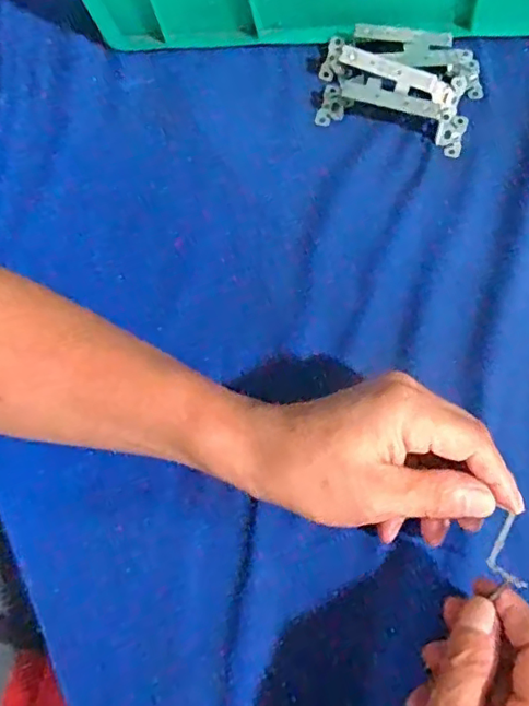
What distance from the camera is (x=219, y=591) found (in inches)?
14.66

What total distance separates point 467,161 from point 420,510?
0.809ft

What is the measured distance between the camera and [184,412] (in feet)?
1.096

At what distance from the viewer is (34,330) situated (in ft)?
1.174

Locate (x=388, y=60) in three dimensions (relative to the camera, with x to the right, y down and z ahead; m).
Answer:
(0.089, -0.204, 0.404)

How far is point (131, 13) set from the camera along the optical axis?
0.444 m

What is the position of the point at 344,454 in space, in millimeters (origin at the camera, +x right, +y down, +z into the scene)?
(42, 45, 297)

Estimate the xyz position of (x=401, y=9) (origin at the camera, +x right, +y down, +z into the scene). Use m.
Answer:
(0.103, -0.255, 0.423)

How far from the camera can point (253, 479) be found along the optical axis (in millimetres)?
319

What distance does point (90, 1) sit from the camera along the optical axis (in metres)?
0.438

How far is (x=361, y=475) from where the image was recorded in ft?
0.971

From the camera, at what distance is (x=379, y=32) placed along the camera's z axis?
1.350ft

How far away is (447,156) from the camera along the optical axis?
1.353 feet
